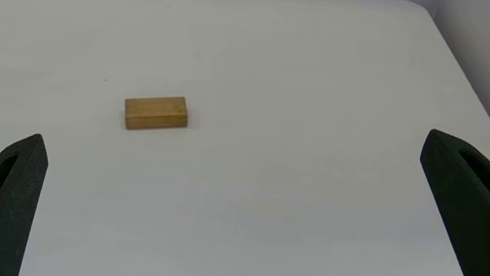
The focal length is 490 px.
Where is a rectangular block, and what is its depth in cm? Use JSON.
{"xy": [155, 113], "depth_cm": 45.0}
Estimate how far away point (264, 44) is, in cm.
56.6
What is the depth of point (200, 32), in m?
0.581
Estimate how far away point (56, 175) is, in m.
0.409
